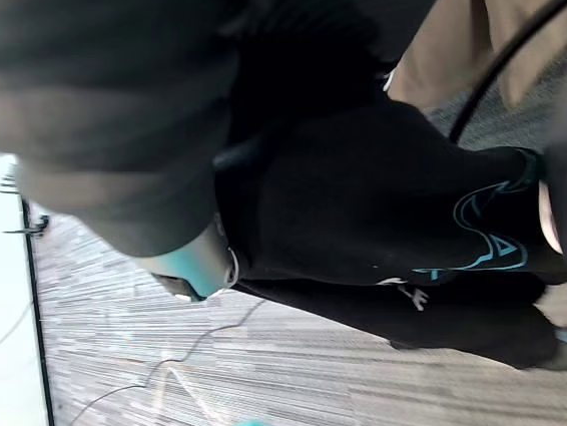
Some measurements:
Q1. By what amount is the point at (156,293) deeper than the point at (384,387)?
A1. 0.511 metres.

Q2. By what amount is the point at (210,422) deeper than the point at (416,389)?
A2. 0.336 metres.

